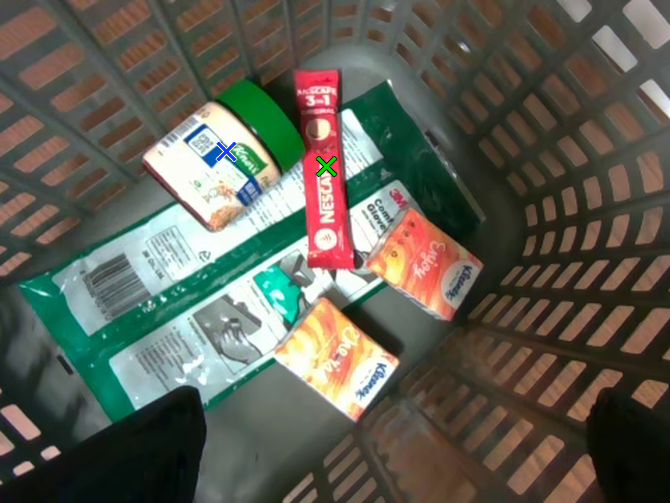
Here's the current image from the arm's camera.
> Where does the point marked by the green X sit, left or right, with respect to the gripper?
left
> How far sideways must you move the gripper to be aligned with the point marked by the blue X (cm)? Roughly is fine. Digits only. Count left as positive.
10
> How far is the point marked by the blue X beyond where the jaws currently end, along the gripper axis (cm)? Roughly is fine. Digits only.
20
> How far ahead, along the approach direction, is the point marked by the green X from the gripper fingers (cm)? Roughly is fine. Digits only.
26
